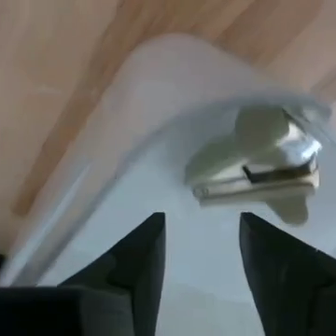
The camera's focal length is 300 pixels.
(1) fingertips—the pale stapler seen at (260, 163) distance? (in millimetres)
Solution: ~34 mm
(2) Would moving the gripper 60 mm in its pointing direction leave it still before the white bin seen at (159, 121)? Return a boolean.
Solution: false
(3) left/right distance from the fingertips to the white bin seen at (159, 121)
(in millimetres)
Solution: left by 19 mm
